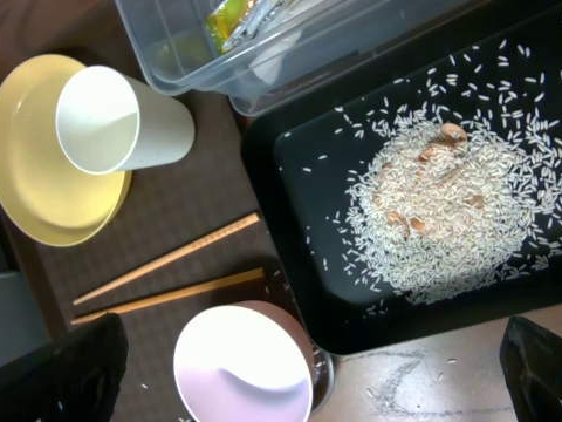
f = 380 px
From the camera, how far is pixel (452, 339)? Around 283 mm.
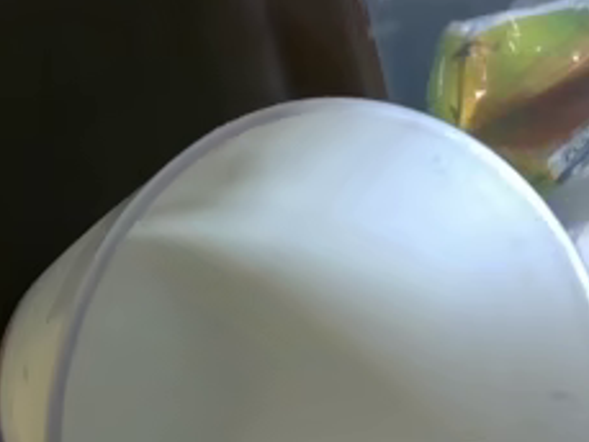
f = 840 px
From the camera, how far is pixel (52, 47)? Around 170 mm.
